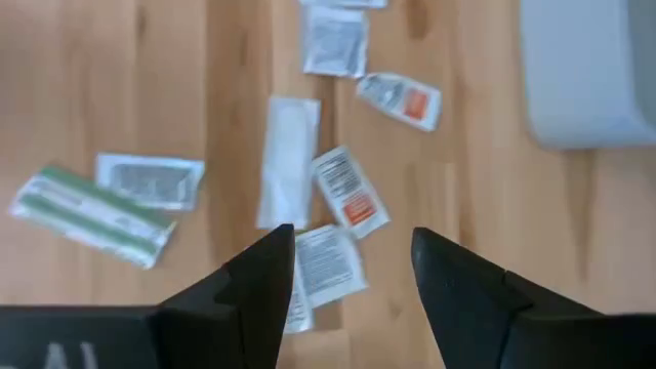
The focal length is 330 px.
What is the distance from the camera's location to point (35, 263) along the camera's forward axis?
198 millimetres

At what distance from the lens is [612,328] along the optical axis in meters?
0.042

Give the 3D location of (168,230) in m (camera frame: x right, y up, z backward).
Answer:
(-0.103, -0.027, -0.211)

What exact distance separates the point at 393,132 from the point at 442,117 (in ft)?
0.133

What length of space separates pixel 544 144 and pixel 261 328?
263mm

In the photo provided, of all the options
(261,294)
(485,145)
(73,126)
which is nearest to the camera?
(261,294)

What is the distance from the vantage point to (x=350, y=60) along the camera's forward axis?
0.776 feet

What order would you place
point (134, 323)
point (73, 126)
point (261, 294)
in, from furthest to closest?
1. point (73, 126)
2. point (261, 294)
3. point (134, 323)

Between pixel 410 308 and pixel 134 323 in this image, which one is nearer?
pixel 134 323

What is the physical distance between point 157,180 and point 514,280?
207 mm

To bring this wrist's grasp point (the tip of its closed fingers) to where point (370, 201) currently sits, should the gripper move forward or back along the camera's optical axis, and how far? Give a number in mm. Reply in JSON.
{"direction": "forward", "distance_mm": 123}

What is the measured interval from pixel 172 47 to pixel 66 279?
16.0cm

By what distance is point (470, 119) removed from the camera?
250 mm

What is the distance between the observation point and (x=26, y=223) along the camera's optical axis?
198mm

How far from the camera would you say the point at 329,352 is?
0.733 ft

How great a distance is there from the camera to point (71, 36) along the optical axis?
208 mm

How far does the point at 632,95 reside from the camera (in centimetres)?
18.0

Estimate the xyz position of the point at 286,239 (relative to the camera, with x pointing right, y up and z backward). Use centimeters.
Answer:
(-1.2, -1.4, -9.3)

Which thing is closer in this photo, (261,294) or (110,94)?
(261,294)

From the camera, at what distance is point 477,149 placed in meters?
0.249

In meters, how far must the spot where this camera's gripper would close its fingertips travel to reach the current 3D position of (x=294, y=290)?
0.126

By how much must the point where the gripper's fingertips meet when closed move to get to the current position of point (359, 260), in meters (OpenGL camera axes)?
(0.010, -0.032, -0.119)

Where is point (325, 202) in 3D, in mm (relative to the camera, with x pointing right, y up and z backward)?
(-3, -10, -228)

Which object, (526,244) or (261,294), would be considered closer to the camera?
(261,294)

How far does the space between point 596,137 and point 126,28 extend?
0.309m

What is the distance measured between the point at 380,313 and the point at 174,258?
142mm

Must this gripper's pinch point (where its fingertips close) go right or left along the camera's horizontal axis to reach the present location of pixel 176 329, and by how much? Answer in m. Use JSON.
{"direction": "left", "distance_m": 0.027}
